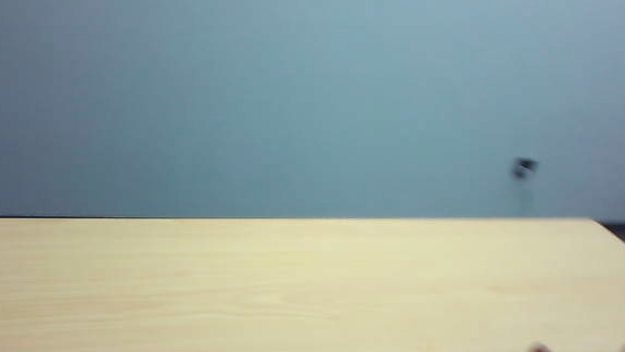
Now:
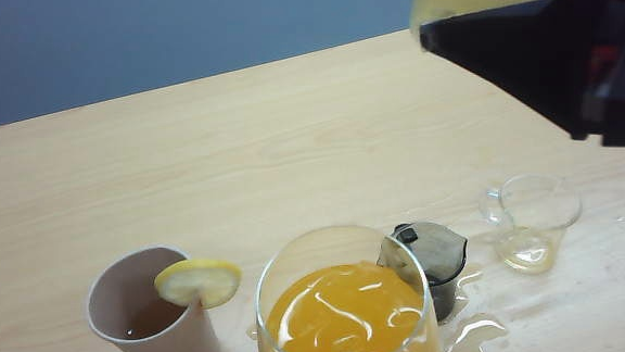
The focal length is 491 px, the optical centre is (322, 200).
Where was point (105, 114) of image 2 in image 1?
[87, 231]
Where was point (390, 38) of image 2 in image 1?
[357, 222]
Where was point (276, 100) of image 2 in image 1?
[253, 253]
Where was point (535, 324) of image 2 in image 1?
out of view
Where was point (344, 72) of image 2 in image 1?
[316, 242]
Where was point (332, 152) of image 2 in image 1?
[299, 313]
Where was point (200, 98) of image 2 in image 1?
[182, 236]
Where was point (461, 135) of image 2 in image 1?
[412, 321]
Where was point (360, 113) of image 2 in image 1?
[327, 282]
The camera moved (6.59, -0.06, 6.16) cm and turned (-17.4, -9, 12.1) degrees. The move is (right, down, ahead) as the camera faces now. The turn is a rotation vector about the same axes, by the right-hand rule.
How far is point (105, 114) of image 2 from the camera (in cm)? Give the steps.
Same point in image 1: (87, 231)
Lens distortion: small
Without the rotation = (87, 231) rotated by (17.4, 9, -12.1) degrees = (169, 122)
Shift in x = 169 − 105 = 64 px
Pixels from centre = 169 − 322 = -153 px
Depth = (focal length × move right − pixels from centre × move ahead) / shift = (491 × 6.59 − (-153) × 6.16) / 64 = (3235.69 − (-942.48)) / 64 = 4178.17 / 64 = 65.3 cm
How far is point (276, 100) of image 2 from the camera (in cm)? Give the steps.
Same point in image 1: (253, 253)
Lens distortion: small
Without the rotation = (253, 253) rotated by (17.4, 9, -12.1) degrees = (327, 109)
Shift in x = 327 − 276 = 51 px
Pixels from centre = 327 − 322 = 5 px
Depth = (focal length × move right − pixels from centre × move ahead) / shift = (491 × 6.59 − 5 × 6.16) / 51 = (3235.69 − 30.8) / 51 = 3204.89 / 51 = 62.8 cm
